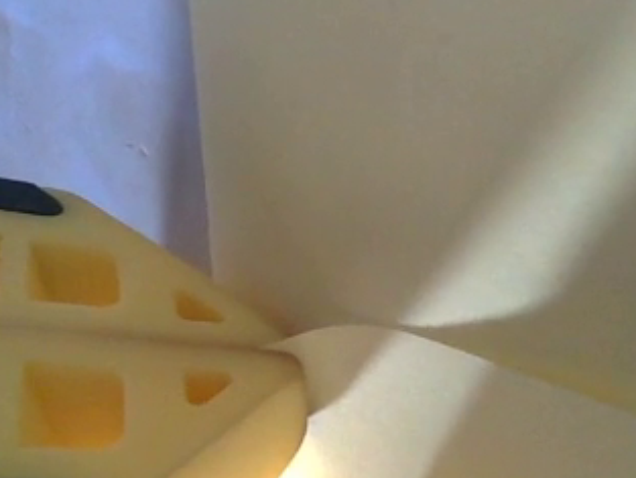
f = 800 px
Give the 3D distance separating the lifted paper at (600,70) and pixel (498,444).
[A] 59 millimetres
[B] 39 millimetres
B
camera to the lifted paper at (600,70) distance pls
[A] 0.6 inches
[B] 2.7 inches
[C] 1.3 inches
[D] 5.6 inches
B
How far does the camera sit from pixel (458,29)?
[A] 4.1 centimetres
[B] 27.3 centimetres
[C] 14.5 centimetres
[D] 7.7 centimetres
D
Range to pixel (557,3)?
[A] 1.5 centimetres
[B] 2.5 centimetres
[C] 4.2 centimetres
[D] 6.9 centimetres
D
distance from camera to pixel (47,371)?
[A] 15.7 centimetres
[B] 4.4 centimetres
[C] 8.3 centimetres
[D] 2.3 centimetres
C
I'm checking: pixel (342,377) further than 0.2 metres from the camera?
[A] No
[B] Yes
A
